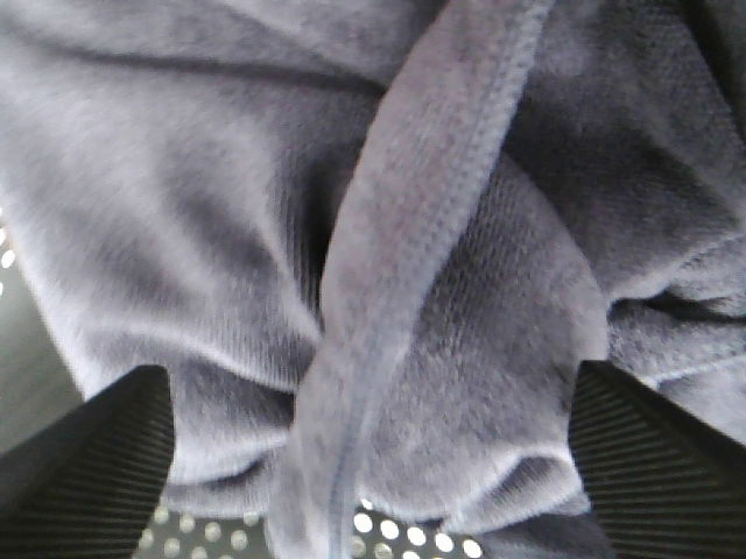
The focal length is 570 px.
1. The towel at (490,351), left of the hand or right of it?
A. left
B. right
B.
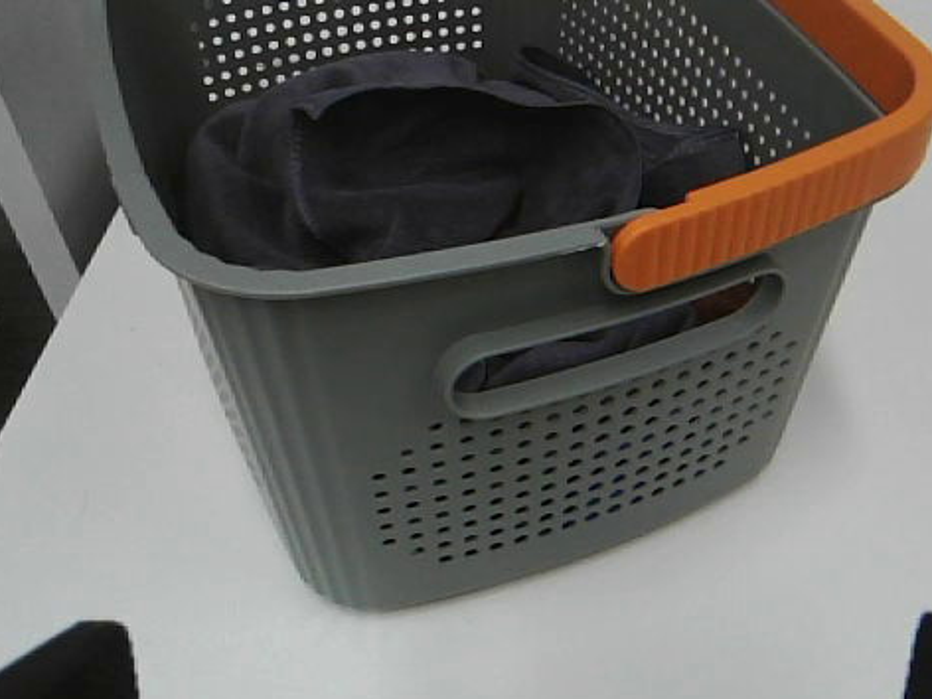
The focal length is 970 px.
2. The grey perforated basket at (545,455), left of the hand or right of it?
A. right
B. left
A.
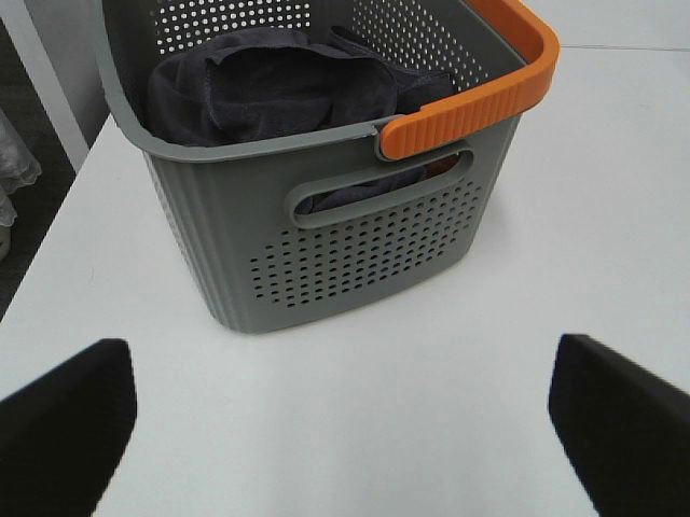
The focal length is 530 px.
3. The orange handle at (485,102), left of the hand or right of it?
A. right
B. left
A.
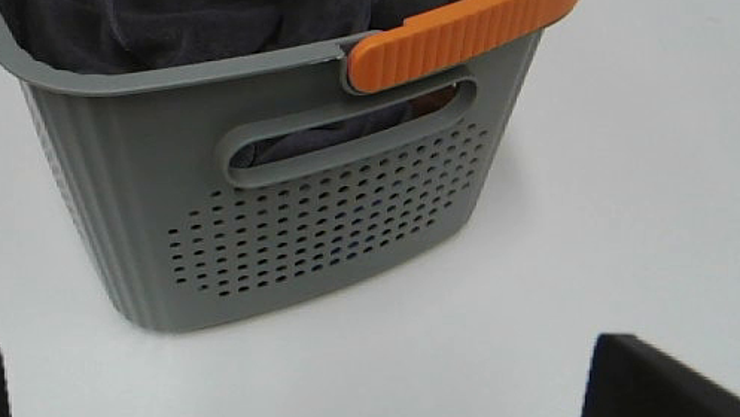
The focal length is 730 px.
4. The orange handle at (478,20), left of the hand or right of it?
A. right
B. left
A.
